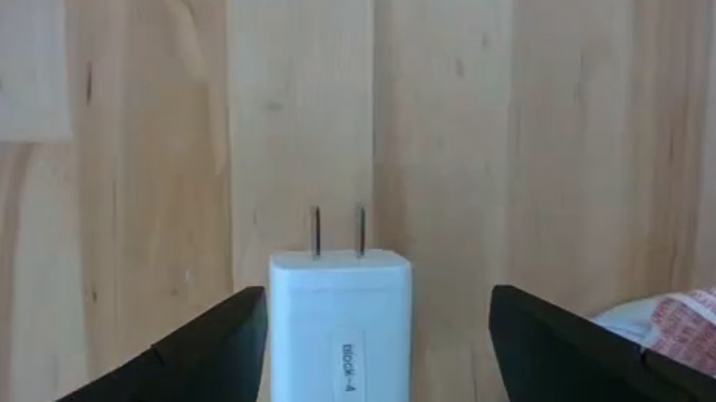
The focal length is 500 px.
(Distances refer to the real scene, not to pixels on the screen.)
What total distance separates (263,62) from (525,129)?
3.38 inches

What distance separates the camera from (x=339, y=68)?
149mm

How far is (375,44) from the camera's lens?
0.15 metres

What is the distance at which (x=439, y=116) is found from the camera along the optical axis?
0.16 m

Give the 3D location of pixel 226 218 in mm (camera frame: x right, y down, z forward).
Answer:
(-39, 5, 146)

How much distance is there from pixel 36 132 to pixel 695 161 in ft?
0.70

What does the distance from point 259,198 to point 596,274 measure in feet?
0.40

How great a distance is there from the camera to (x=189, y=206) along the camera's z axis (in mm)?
143

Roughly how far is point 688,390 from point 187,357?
0.216 feet

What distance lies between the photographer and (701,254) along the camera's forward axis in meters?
0.19

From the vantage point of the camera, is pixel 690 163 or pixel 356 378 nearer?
pixel 356 378

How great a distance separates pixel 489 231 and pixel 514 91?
46 mm

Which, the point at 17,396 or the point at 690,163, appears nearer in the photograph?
the point at 17,396

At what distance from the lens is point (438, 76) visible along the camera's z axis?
15.7 centimetres

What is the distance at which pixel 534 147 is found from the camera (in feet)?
0.55

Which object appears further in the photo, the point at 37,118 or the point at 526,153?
the point at 526,153

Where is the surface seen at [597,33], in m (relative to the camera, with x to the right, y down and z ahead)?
(0.079, -0.055, 0.169)

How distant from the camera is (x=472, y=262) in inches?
6.56

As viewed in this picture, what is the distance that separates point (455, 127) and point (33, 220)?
0.414ft

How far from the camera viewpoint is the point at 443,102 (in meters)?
0.16

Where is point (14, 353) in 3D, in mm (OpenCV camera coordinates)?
(-97, 43, 135)

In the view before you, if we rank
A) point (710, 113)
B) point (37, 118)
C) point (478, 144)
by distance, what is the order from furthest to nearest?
point (710, 113)
point (478, 144)
point (37, 118)

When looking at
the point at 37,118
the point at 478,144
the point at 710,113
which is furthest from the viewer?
the point at 710,113
